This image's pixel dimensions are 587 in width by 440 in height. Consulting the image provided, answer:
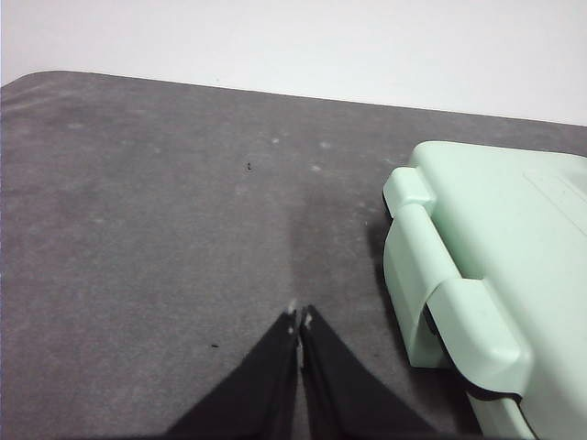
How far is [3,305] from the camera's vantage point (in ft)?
0.843

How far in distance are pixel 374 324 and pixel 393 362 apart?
3.1cm

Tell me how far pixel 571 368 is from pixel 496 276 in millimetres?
56

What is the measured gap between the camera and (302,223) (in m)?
0.375

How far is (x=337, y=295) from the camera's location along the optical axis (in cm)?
30.1

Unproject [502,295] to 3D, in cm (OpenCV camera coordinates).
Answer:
(9.4, 3.5, 19.5)

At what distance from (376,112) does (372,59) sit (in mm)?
85

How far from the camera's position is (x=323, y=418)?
8.2 cm

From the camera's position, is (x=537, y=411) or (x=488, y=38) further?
(x=488, y=38)

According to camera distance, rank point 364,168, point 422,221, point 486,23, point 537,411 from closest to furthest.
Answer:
1. point 537,411
2. point 422,221
3. point 364,168
4. point 486,23

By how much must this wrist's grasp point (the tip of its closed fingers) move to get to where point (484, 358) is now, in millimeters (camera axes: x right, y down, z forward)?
(75, 28, 50)

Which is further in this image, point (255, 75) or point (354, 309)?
point (255, 75)

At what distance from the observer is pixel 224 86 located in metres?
0.682

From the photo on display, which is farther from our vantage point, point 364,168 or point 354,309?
point 364,168

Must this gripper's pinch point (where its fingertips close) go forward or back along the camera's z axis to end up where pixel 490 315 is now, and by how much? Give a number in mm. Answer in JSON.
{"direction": "forward", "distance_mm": 64}

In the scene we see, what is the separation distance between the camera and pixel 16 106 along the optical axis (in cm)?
51.2

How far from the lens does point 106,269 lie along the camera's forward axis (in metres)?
0.294

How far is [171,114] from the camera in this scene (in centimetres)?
55.4

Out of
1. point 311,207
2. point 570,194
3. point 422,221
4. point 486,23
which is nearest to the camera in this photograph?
point 422,221

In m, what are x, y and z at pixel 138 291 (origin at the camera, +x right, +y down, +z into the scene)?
(-0.108, 0.048, 0.280)

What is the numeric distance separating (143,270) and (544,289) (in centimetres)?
24.7

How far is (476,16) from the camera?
2.089 feet

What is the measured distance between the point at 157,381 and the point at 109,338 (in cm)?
4.3

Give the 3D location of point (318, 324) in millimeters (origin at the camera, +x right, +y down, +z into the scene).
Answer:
(5, 26, 105)

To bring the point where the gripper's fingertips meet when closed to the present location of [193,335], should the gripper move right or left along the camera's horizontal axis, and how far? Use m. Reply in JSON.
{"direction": "left", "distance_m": 0.066}

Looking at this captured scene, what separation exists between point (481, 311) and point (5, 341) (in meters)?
0.254

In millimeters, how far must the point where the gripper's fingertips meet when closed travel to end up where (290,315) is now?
14
